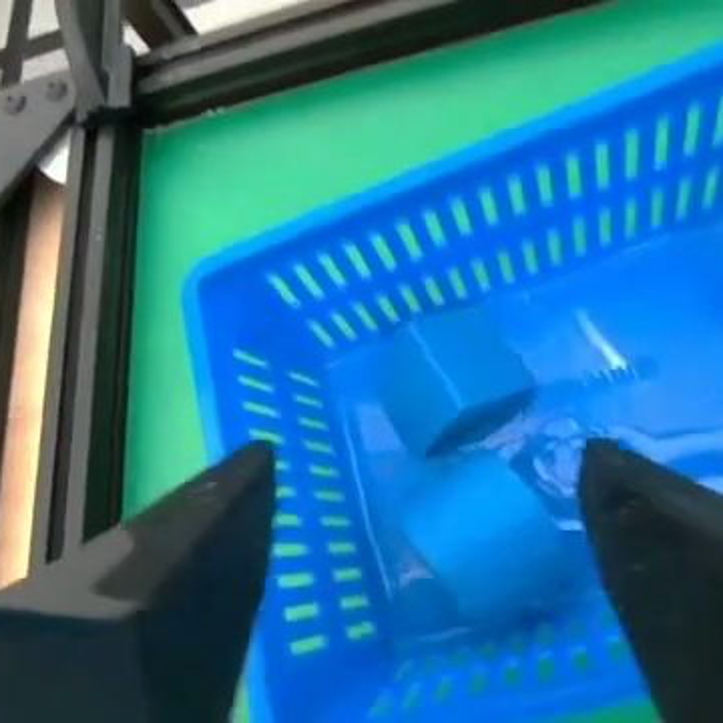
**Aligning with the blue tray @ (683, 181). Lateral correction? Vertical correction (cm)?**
Translate 7.3 centimetres right and 4.3 centimetres up.

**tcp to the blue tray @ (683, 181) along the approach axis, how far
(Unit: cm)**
About 8.1 centimetres, forward only.

